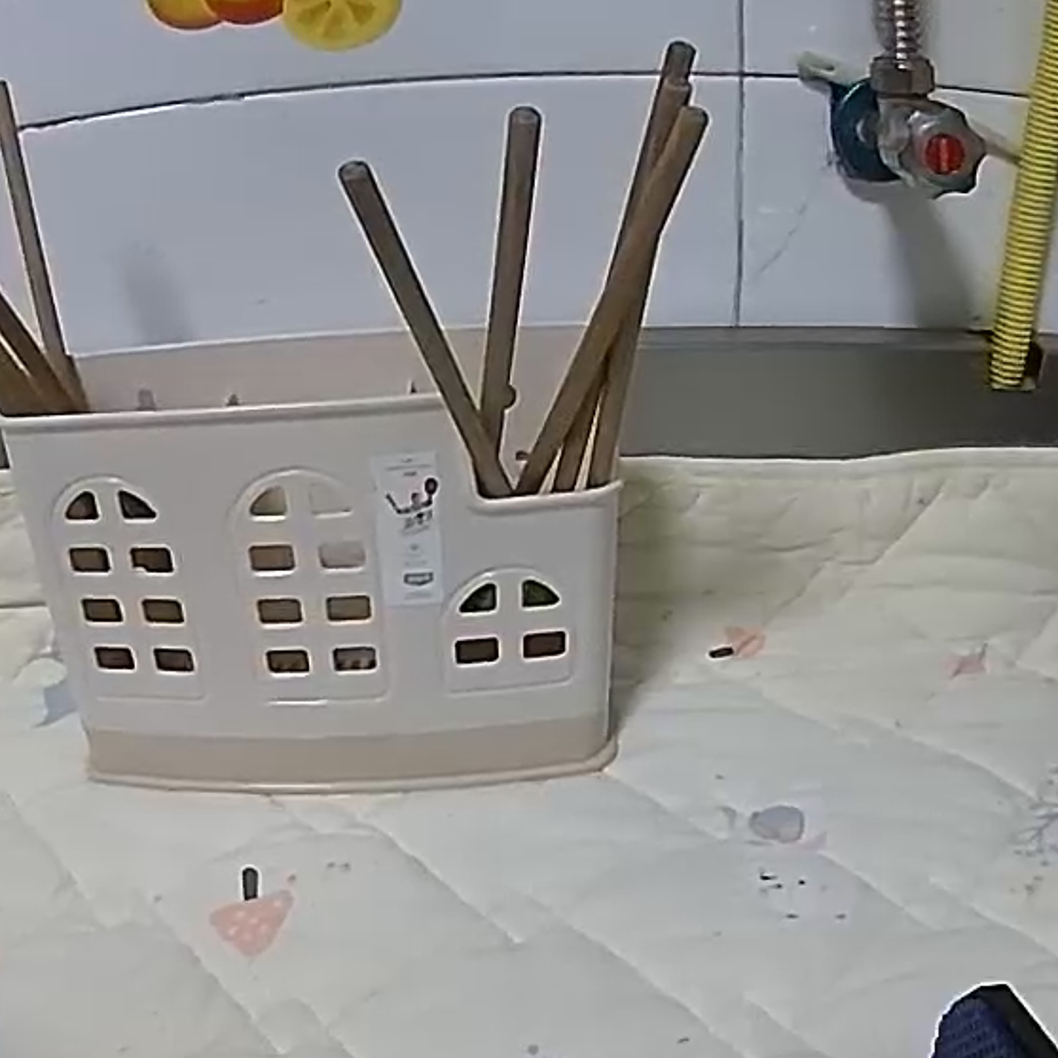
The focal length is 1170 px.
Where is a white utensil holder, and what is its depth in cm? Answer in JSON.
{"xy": [283, 577], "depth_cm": 36.1}
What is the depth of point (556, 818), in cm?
38.7
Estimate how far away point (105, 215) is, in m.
0.441
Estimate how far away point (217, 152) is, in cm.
42.8
